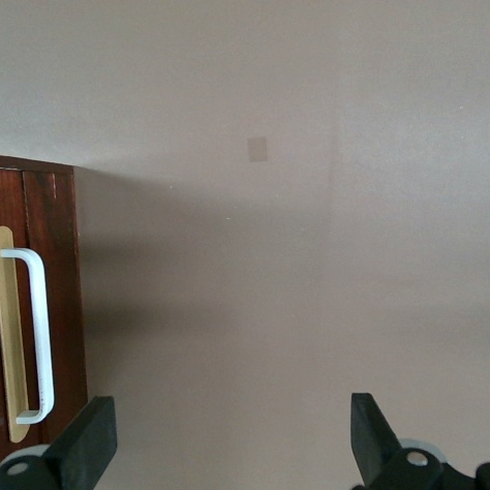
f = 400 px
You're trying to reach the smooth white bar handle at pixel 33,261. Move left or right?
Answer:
Left
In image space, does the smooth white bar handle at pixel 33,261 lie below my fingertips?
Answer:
No
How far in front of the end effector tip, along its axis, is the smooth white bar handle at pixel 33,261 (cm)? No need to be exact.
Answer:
21 centimetres
